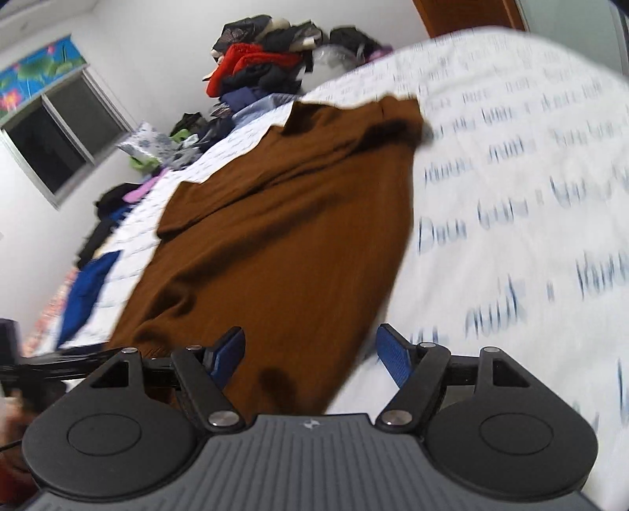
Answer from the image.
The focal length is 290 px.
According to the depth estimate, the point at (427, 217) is 18 cm from the camera.
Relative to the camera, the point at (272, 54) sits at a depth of 160 cm.
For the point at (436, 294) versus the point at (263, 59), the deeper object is the point at (263, 59).
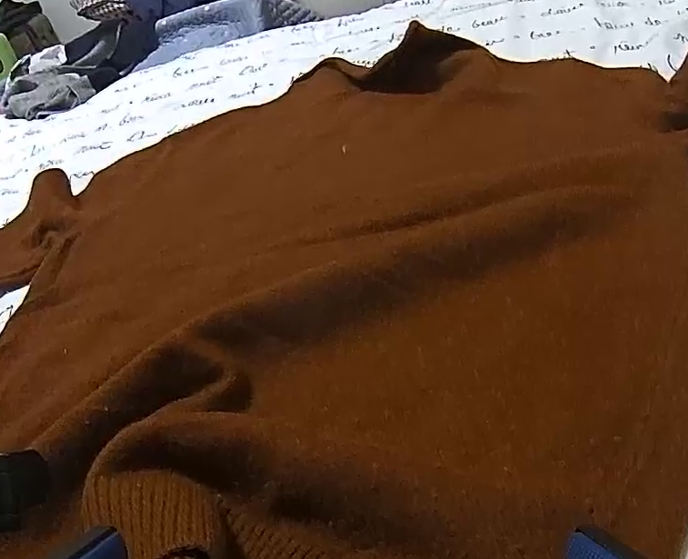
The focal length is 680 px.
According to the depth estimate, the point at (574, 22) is 54 cm from the camera.
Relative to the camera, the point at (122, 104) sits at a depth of 73 cm.
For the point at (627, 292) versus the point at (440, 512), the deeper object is the point at (627, 292).
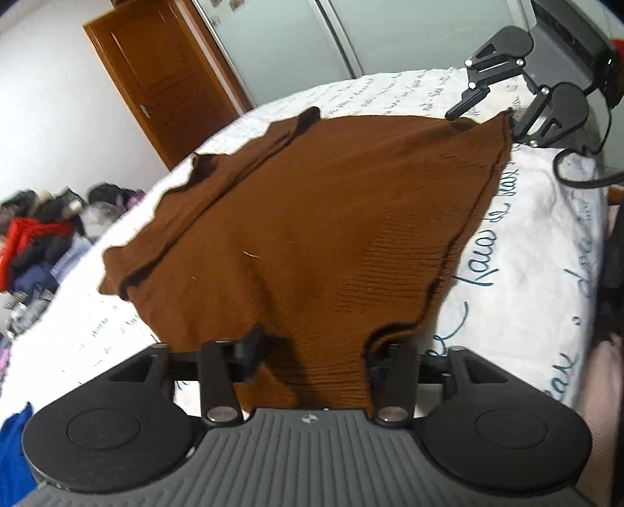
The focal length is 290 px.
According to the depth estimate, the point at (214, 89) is 238 cm from the camera.
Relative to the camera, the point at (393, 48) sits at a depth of 80 cm.
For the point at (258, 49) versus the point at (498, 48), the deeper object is the point at (258, 49).
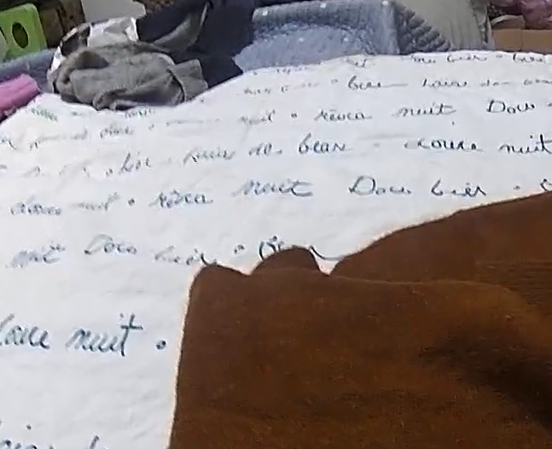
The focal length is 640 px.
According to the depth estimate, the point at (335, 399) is 18 cm from the camera.
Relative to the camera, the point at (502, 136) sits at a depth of 39 cm.
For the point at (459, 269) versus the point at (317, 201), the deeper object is the point at (317, 201).
